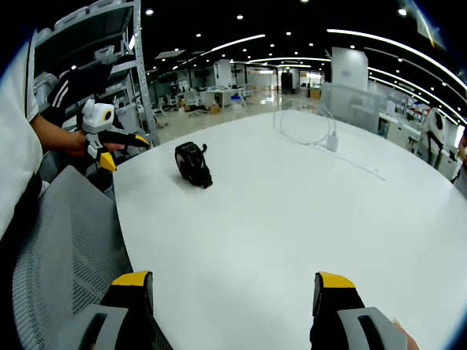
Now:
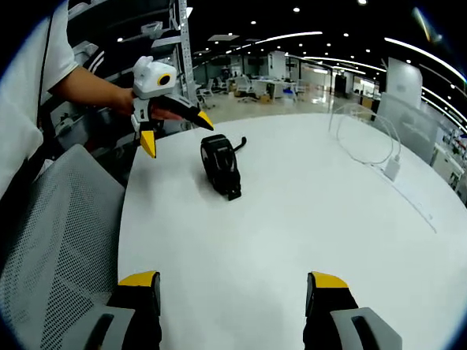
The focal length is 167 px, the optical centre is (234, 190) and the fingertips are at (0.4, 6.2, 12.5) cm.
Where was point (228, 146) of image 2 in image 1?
[197, 148]
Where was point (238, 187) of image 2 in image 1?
[209, 178]
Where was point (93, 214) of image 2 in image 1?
[93, 224]
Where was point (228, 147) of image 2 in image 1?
[197, 149]
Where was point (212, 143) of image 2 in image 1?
[185, 148]
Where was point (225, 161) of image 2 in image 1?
[197, 159]
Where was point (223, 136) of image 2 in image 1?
[192, 143]
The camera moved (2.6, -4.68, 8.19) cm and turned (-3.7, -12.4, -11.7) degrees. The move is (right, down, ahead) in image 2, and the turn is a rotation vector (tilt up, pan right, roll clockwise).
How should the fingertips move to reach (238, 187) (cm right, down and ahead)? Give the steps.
Match in image 1: (209, 178)
Lens distortion: small
With the camera's turn undone = (209, 178) rotated by (3.7, 12.4, 11.7) degrees = (249, 166)
Disparity in y = 166 - 187 = -21 px
Pixels from centre = 166 - 190 = -24 px
Depth = (focal length * move down - pixels from centre * move ahead) / disparity = (167 * (-4.68) - (-24) * 8.19) / (-21) = (-781.56 - (-196.56)) / (-21) = -585 / (-21) = 27.9 cm
Right of the camera = (x - centre x) * depth / focal length = (238 - 234) * 27.9 / 167 = 0.7 cm
Down from the camera = (y - centre y) * depth / focal length = (187 - 190) * 27.9 / 167 = -0.5 cm
Offset = (right, down, depth) - fingertips = (0.7, -0.5, 27.9) - (0.4, 6.2, 12.5) = (0.3, -6.7, 15.4) cm
Is that point where the fingertips would close? no
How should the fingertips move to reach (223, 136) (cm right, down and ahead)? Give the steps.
Match in image 1: (192, 143)
Lens distortion: too large to triangulate
Depth: about 28.0 cm
Right of the camera: about -1.9 cm
Down from the camera: about -9.4 cm
Offset = (right, down, depth) - fingertips = (-1.9, -9.4, 28.0) - (0.4, 6.2, 12.5) = (-2.3, -15.6, 15.5) cm
Is that point where the fingertips would close? no
